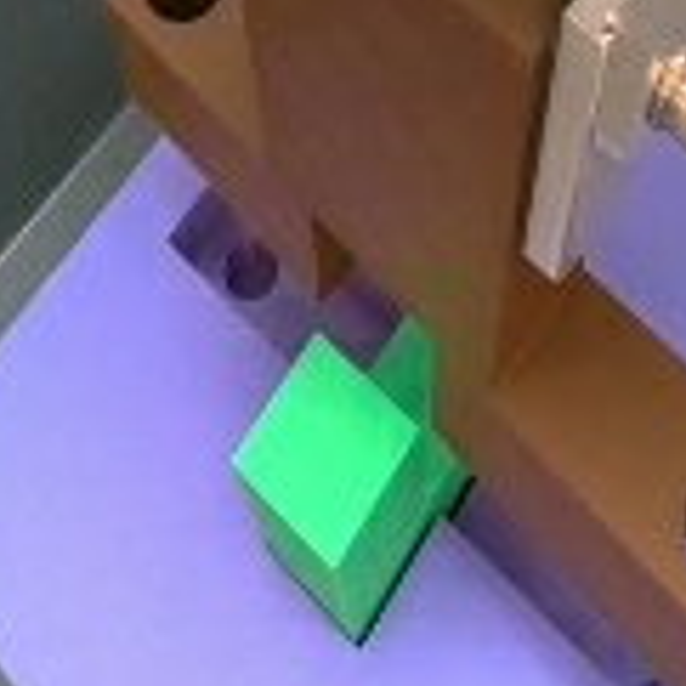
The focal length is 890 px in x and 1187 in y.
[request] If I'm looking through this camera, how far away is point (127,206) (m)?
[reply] 0.287
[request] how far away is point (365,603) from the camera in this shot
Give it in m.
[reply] 0.224
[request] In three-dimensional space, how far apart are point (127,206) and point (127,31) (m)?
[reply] 0.079
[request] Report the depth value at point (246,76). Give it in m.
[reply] 0.202
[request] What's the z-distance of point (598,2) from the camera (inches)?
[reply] 4.1
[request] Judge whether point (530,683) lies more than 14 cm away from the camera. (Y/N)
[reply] Y.
